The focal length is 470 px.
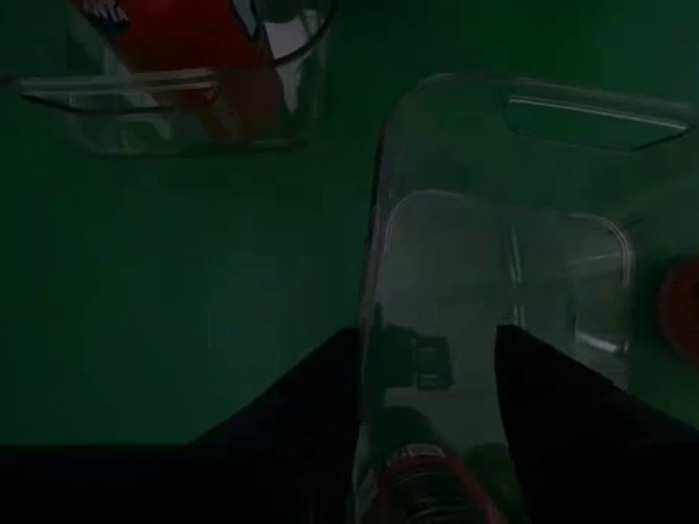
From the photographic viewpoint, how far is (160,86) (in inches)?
7.34

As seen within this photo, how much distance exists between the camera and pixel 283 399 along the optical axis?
2.77 inches

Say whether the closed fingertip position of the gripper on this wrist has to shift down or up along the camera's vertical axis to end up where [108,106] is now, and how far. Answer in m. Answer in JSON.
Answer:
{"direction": "up", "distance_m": 0.084}

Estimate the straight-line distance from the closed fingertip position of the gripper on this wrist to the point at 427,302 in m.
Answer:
0.17

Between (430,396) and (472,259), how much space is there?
0.08m

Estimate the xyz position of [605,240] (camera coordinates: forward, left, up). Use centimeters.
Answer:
(27.9, -15.5, 1.3)

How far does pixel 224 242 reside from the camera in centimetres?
27.8

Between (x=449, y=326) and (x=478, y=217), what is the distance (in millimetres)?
67

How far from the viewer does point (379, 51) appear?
0.29 meters

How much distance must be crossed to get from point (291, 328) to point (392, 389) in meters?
0.07

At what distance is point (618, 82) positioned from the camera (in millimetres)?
292

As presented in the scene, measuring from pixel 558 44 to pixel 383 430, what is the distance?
259 millimetres

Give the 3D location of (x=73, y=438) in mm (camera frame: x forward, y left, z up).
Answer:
(264, 151, -97)

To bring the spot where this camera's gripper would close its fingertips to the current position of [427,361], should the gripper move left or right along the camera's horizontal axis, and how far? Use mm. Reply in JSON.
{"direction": "right", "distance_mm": 29}

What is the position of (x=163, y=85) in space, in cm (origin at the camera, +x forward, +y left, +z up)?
(18.6, 7.1, 6.8)

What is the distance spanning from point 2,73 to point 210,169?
13.8 centimetres

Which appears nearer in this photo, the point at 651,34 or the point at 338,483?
the point at 338,483

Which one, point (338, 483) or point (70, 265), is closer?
point (338, 483)

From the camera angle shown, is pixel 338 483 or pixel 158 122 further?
pixel 158 122

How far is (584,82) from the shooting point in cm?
29.2

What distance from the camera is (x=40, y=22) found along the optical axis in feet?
0.97

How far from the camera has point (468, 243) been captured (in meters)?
0.28

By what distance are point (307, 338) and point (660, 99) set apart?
0.873ft

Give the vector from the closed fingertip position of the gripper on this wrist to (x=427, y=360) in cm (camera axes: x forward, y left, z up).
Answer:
(15.8, -2.9, -3.6)

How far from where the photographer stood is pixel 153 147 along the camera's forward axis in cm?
28.5
